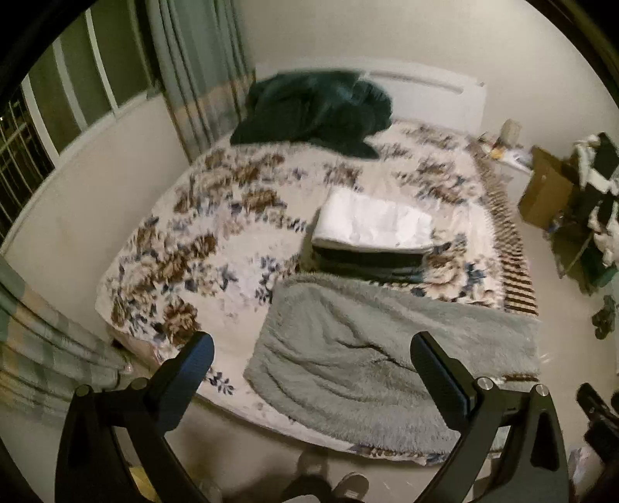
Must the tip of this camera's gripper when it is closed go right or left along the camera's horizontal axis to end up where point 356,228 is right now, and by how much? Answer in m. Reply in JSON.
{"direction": "right", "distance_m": 0.134}

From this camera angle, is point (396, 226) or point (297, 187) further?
point (297, 187)

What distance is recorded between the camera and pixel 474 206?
2.938ft

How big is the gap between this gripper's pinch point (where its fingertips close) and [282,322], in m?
0.574

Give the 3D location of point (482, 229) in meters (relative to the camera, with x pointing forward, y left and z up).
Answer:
(0.812, -0.756, 0.153)

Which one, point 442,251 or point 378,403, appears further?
point 442,251

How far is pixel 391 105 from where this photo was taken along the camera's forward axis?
1.439 metres

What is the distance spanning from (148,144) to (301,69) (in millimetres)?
1320

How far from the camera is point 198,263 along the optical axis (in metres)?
0.833

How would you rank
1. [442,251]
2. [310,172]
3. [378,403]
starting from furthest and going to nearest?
[310,172]
[442,251]
[378,403]

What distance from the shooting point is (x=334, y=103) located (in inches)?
42.03

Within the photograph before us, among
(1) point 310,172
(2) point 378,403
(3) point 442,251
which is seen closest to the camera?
(2) point 378,403

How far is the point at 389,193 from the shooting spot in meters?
0.992

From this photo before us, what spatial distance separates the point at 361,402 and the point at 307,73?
2020mm

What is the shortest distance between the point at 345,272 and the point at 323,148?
836 mm

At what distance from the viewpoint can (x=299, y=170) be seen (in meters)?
1.109

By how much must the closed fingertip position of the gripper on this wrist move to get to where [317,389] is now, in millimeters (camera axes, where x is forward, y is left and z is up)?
(438, -21, -304)

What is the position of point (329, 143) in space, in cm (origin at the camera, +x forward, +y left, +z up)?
(121.2, -11.3, 69.4)

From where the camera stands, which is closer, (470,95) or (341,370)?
(341,370)

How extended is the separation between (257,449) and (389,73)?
2.529 m

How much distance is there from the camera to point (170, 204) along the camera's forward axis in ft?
3.452

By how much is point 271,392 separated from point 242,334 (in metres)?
0.201

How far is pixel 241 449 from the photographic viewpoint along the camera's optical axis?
840 millimetres

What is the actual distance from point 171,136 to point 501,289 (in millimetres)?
1978

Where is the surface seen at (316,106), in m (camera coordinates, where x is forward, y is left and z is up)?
(1.105, -0.037, 0.895)

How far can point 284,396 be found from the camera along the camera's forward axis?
563 mm

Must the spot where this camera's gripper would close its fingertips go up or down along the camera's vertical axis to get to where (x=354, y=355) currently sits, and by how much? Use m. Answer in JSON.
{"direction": "down", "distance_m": 0.214}
